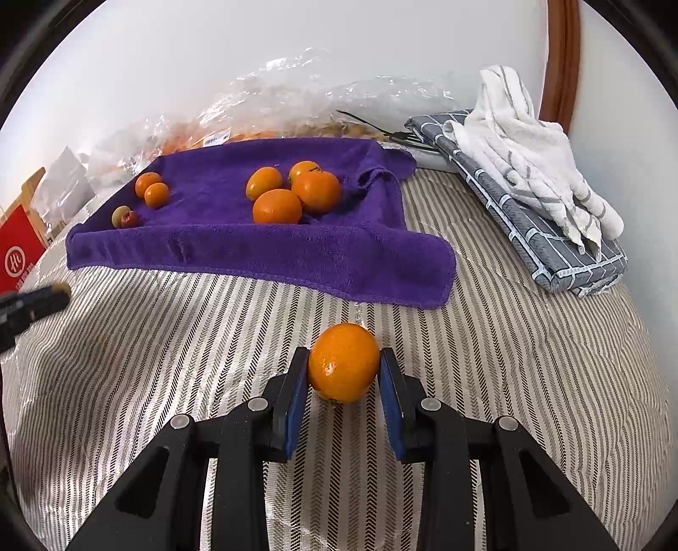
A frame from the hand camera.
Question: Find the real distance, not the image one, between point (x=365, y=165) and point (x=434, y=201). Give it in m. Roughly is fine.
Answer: about 0.08 meters

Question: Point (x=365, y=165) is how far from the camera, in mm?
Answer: about 221 millimeters

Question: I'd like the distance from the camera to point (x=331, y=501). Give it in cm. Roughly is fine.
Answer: about 9 centimeters

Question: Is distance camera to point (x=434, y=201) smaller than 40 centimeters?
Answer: yes

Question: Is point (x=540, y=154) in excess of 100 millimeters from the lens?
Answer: yes

